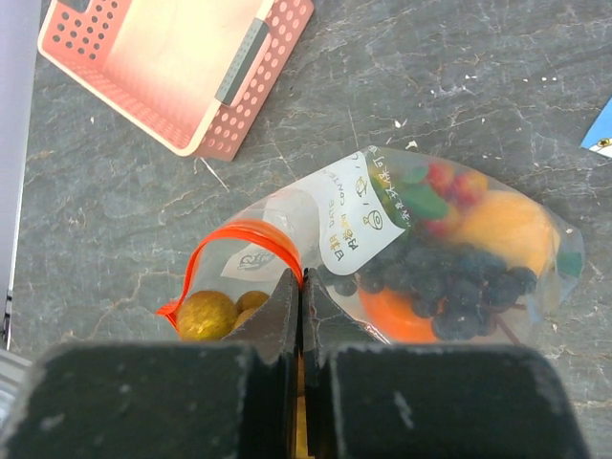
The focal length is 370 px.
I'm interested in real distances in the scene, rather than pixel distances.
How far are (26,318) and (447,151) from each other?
65.3 centimetres

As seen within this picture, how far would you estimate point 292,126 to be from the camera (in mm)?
404

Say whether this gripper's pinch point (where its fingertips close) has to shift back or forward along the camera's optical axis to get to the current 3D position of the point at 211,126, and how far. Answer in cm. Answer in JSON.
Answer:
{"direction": "forward", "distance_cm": 20.7}

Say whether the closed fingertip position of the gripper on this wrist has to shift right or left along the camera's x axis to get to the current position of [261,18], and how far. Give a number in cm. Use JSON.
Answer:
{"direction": "left", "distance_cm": 3.7}

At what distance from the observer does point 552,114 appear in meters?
0.309

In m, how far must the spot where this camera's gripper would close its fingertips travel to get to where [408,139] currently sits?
0.251

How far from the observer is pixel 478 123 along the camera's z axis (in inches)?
13.03

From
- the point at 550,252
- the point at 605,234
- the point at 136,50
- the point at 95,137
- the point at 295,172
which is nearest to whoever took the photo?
the point at 550,252

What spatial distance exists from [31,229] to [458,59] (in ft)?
2.102

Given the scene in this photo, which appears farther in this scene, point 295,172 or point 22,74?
point 22,74

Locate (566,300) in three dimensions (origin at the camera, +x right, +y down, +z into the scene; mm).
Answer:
(213, 57, 301)

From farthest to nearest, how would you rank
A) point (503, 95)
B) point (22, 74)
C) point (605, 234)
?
point (22, 74) → point (503, 95) → point (605, 234)

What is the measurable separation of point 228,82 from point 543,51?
273 mm

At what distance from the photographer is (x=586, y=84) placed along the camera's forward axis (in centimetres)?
30.0

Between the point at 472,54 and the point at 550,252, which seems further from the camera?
the point at 472,54

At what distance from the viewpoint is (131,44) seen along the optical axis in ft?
1.638

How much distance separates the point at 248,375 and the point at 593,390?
36.4 cm

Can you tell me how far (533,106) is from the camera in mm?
314

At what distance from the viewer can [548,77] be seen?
310 millimetres

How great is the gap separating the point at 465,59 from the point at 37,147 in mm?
617

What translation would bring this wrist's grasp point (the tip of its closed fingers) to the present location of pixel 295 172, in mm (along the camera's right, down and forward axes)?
(-10, -79, 252)

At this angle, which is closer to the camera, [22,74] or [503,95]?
[503,95]

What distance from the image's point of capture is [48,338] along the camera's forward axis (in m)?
0.557

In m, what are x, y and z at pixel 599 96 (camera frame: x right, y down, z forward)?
(0.235, -0.108, 0.296)

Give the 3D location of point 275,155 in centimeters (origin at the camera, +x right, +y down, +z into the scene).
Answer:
(-3.3, -8.3, 41.1)

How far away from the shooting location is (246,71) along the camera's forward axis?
341 mm

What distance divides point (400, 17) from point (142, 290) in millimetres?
435
